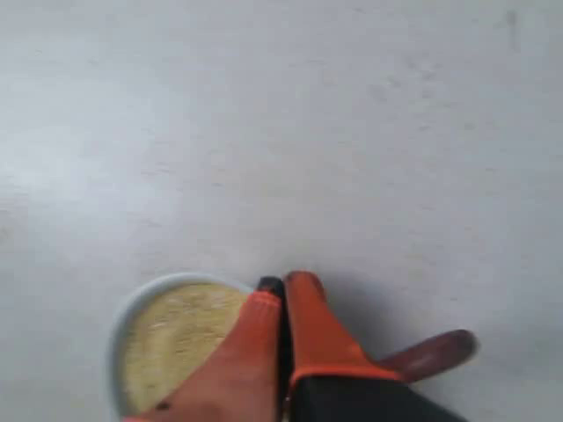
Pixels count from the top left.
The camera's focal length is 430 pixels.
The depth of the spot at pixel <508, 69> is 24 cm.
The depth of the spot at pixel <483, 221> is 24 cm.
The depth of the spot at pixel <243, 185> is 27 cm.
